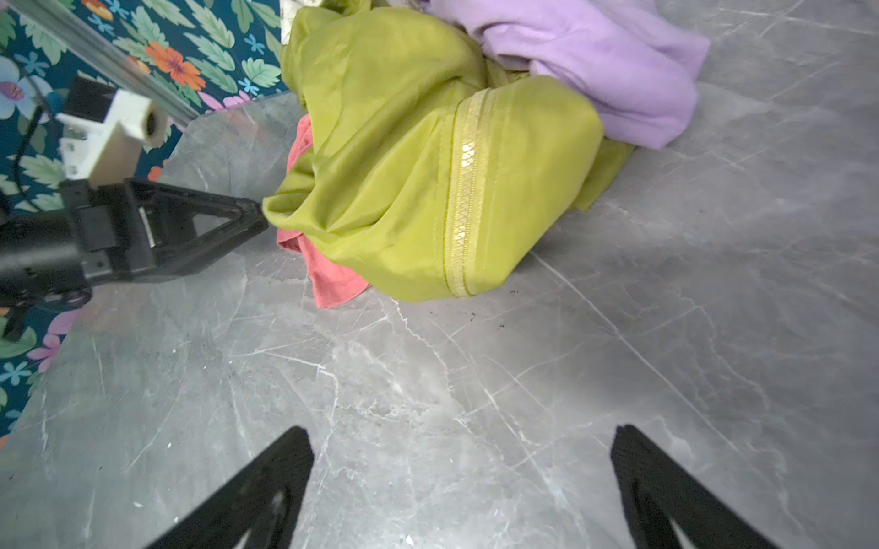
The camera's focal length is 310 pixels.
> If you cut the picture in two and binned the half with the part of the lilac cloth seen at (609, 46), which half, right or left, did you bin?
right
> To drag the lilac cloth seen at (609, 46) away from the centre of the photo, which way should it be pulled, right or left?
right
